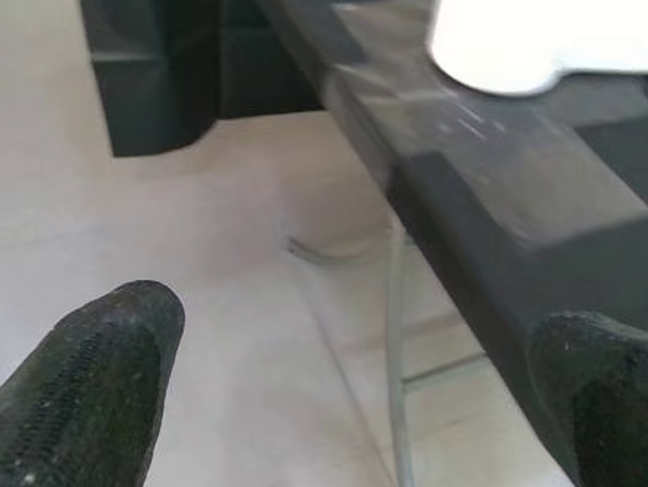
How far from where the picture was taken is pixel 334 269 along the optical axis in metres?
0.958

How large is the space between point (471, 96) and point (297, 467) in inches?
25.85

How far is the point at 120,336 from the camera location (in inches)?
3.12

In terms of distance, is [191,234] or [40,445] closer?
[40,445]

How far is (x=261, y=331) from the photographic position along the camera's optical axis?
0.876m

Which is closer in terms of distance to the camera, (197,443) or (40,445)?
(40,445)

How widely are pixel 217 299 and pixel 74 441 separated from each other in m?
0.842

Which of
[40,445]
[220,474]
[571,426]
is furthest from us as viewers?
[220,474]

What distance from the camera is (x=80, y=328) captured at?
3.08 inches

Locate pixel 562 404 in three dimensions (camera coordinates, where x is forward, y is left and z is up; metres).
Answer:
(0.089, -0.036, -0.024)

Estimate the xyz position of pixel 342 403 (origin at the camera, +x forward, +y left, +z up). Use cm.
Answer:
(83.1, -2.7, -22.2)

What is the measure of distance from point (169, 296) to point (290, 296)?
824mm

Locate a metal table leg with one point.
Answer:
(396,365)

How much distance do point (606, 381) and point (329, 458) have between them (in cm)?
75.6

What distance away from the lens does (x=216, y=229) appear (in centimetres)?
97.5

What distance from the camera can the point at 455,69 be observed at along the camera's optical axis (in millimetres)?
235

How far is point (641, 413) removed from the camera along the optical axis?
72mm

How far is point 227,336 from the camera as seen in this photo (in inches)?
33.99
